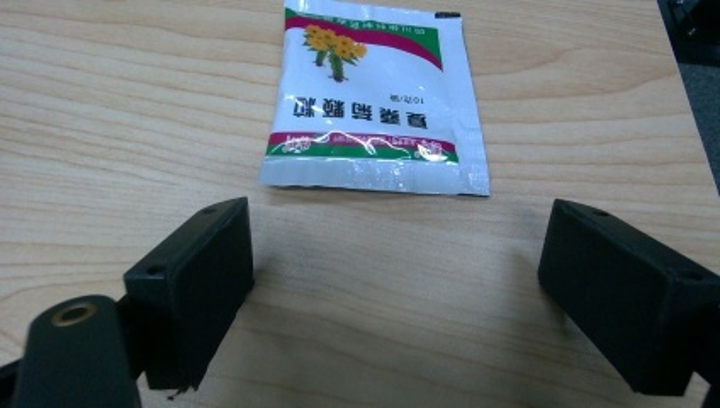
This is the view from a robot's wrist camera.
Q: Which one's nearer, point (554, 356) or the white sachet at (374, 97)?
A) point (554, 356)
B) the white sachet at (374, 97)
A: A
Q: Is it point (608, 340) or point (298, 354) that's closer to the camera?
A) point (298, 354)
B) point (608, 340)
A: B
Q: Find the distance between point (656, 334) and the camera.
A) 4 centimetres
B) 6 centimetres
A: B
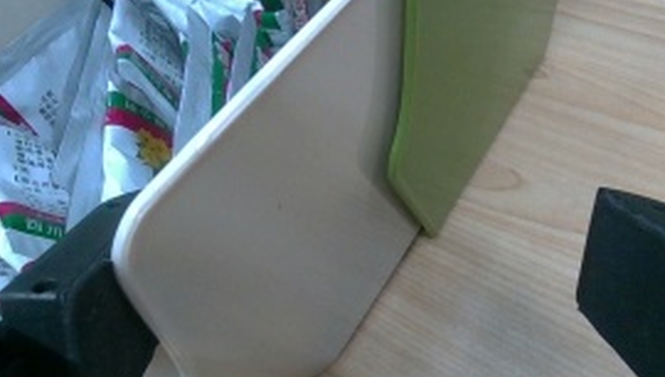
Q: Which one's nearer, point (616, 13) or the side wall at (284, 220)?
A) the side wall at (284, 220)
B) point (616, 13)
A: A
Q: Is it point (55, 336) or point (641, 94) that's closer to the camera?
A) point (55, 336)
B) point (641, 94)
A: A
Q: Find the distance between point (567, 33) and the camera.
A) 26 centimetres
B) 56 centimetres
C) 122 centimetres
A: A
